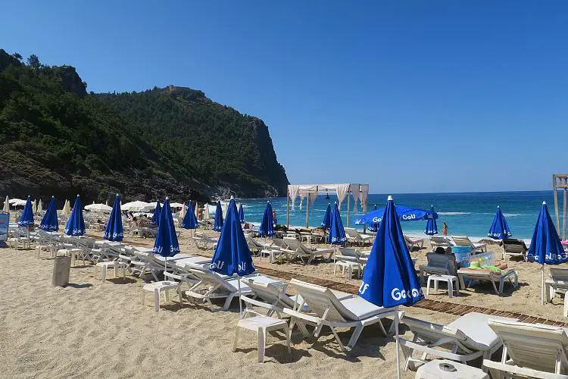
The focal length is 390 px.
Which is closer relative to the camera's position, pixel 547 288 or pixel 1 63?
pixel 547 288

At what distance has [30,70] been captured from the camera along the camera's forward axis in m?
63.7

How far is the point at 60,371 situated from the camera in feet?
12.7

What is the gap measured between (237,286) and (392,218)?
364 cm

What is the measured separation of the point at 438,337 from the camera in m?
3.83

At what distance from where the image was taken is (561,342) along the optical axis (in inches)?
125

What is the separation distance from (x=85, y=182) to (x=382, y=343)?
144ft

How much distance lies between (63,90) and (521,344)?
7741cm

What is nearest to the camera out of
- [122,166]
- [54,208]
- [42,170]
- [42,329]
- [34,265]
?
[42,329]

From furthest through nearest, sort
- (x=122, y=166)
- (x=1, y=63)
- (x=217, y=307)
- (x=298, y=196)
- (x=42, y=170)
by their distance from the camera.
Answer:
(x=1, y=63) > (x=122, y=166) > (x=42, y=170) > (x=298, y=196) > (x=217, y=307)

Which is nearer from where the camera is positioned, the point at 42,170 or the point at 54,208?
the point at 54,208

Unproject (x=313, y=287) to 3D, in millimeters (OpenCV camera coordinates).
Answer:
(330, 1109, 4453)

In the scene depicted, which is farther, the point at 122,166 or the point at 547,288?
the point at 122,166

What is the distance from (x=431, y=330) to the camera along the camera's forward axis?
149 inches

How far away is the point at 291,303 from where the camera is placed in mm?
5227

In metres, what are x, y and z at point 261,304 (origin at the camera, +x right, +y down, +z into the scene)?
(-0.28, 1.44, 4.95)

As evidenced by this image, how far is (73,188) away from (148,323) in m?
40.6

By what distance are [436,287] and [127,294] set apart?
578cm

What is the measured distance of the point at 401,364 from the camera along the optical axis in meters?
4.12

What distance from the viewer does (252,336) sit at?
499cm

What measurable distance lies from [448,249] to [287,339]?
22.9 ft

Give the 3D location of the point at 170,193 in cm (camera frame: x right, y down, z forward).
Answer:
(-1664, 61, 5788)

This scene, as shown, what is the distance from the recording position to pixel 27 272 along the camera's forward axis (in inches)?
347
